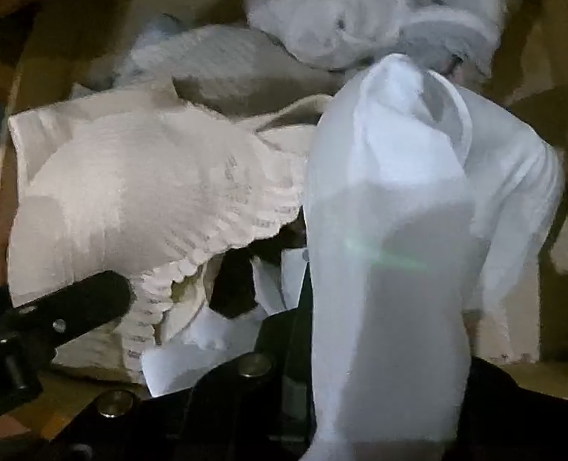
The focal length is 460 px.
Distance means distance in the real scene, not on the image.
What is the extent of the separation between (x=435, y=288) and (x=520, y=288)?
144 millimetres

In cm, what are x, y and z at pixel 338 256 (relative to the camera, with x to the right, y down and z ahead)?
(1.1, 0.5, 9.1)

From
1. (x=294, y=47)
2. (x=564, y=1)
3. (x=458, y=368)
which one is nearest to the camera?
(x=458, y=368)

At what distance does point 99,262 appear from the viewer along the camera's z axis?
0.554 ft

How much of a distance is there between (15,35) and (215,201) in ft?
0.898

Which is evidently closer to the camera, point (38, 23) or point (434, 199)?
point (434, 199)

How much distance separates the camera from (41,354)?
143mm

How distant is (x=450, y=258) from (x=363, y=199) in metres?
0.020

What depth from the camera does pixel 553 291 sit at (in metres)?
0.189

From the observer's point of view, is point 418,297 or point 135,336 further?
point 135,336

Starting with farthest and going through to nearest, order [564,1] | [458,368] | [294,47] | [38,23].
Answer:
[38,23] > [294,47] > [564,1] > [458,368]

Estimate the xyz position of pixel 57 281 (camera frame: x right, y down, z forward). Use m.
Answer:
(-0.091, 0.023, 0.167)

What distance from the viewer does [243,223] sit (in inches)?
6.17

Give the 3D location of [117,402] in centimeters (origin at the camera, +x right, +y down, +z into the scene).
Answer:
(-3.2, 3.3, 7.9)

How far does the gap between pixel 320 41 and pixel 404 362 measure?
0.168 m

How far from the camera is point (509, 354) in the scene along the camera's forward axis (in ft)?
0.638

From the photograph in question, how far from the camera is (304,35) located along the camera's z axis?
0.208 metres

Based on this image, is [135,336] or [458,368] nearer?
[458,368]

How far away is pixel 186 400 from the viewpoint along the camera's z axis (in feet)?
0.276

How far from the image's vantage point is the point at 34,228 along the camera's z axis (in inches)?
6.89

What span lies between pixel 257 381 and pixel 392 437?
2.6 centimetres

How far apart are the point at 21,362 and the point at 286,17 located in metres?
0.193

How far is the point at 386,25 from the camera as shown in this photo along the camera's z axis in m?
0.196
